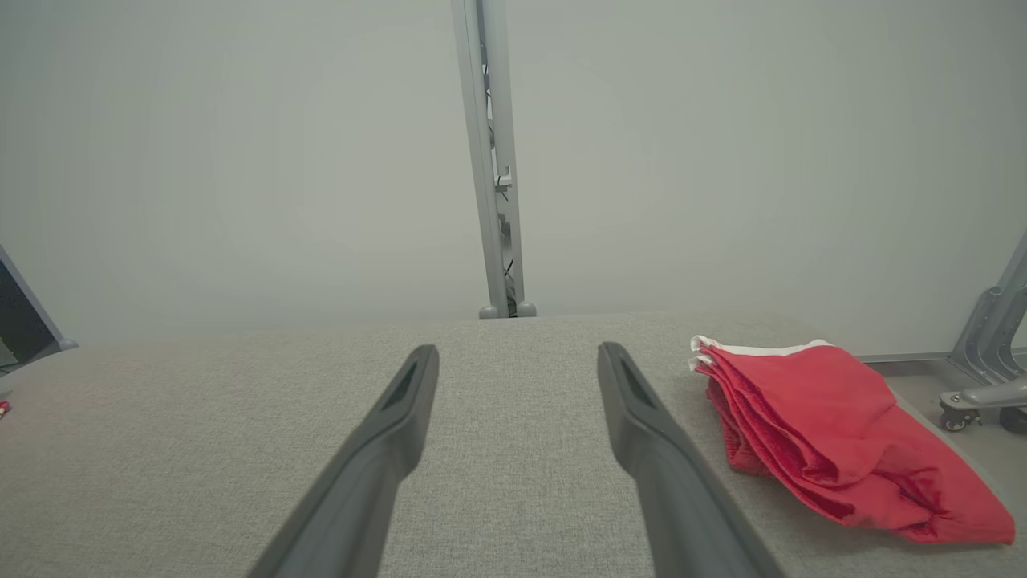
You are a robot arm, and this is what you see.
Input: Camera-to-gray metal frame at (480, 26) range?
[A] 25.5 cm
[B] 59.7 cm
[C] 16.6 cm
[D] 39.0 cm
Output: [B]
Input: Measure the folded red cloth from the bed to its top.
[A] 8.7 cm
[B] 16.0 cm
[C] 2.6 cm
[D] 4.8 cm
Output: [D]
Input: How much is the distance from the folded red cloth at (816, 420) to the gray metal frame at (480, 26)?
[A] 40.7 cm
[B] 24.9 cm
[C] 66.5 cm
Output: [C]
